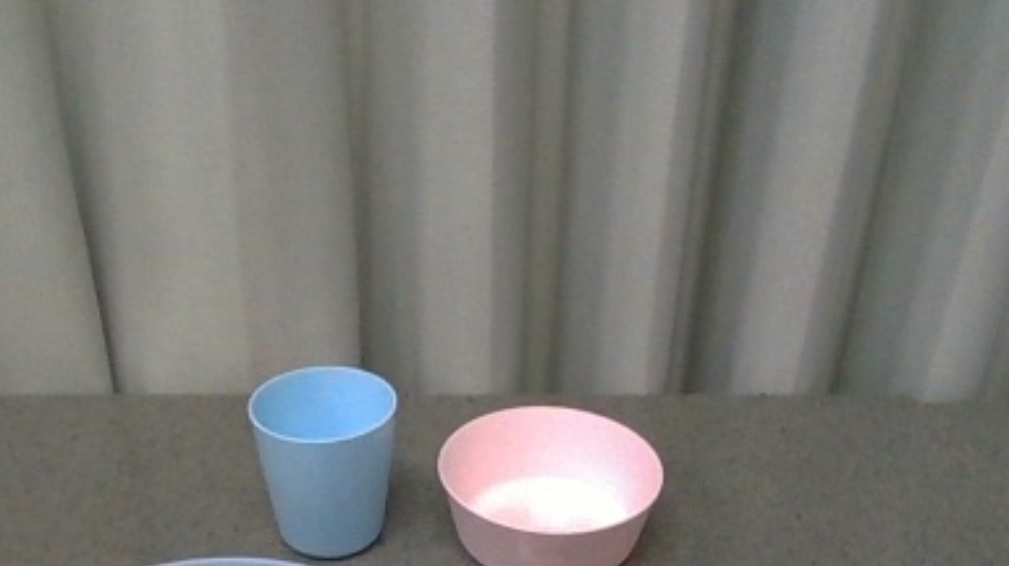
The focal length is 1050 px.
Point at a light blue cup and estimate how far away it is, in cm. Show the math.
Location: (292, 417)
Edge pixels: (260, 462), (389, 462)
Apparent size = 389 − 260 = 129 px
True size ≈ 6.6 cm
Distance = focal length × true size ÷ apparent size = 1050 × 6.6 ÷ 129 = 53.7 cm
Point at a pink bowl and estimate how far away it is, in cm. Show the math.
Location: (554, 486)
Edge pixels: (449, 496), (656, 496)
Apparent size = 656 − 449 = 207 px
True size ≈ 11.2 cm
Distance = focal length × true size ÷ apparent size = 1050 × 11.2 ÷ 207 = 56.8 cm
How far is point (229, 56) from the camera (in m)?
0.590
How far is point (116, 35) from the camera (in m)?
0.599
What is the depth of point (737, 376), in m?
0.726
